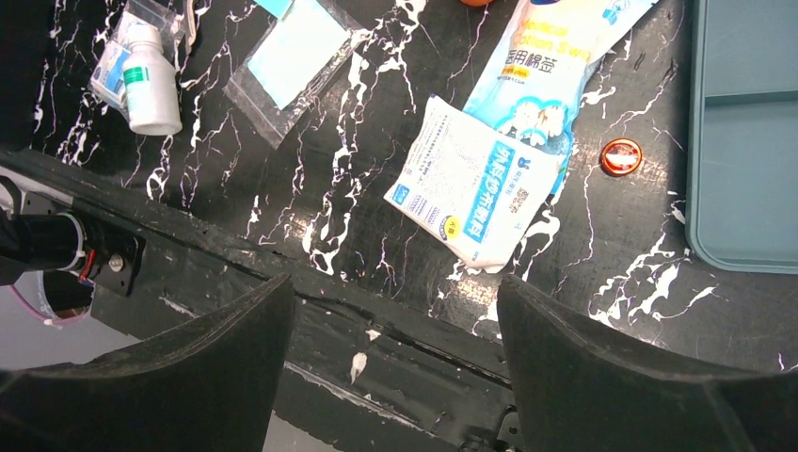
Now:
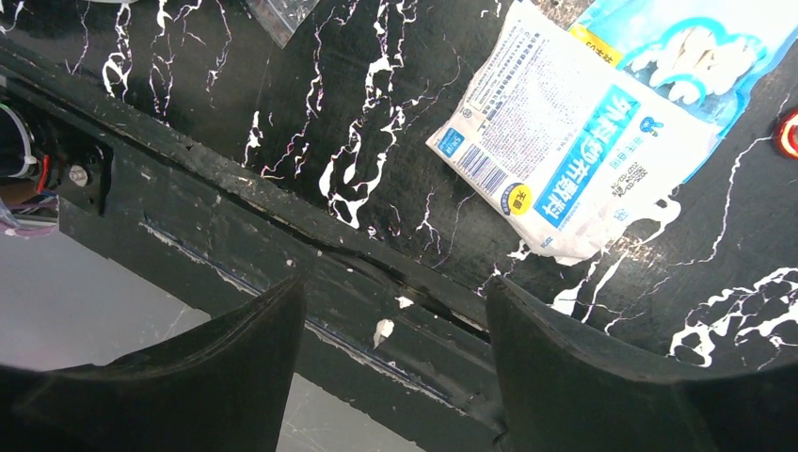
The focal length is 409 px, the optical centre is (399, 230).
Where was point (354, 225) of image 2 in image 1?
[330, 272]
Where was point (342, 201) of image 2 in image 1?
[319, 255]
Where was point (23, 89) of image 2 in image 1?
[84, 204]
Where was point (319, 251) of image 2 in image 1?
[304, 300]
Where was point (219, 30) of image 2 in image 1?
[233, 143]
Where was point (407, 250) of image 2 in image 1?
[371, 286]
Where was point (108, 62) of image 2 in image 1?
[152, 175]
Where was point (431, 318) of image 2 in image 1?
[396, 346]
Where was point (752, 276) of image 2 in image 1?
[622, 265]
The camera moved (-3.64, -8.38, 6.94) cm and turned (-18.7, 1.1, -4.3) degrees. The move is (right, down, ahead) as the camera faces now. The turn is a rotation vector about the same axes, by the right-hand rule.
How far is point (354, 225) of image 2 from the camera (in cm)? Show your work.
In image 1: (330, 272)
Lens distortion: small
Corrected for the turn = (330, 272) rotated by (18.7, -1.1, 4.3) degrees = (322, 131)
Shift in y = 131 - 225 = -94 px
Pixels from centre = 131 - 230 = -99 px
Depth = (focal length · move down - pixels from centre · move ahead) / shift = (409 · (-8.38) - (-99) · 6.94) / (-94) = (-3427.42 - (-687.06)) / (-94) = -2740.36 / (-94) = 29.2 cm
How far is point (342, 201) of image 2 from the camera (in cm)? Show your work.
In image 1: (319, 255)
Lens distortion: small
Corrected for the turn = (319, 255) rotated by (18.7, -1.1, 4.3) degrees = (311, 112)
Shift in y = 112 - 201 = -89 px
Pixels from centre = 112 - 230 = -118 px
Depth = (focal length · move down - pixels from centre · move ahead) / shift = (409 · (-8.38) - (-118) · 6.94) / (-89) = (-3427.42 - (-818.92)) / (-89) = -2608.5 / (-89) = 29.3 cm
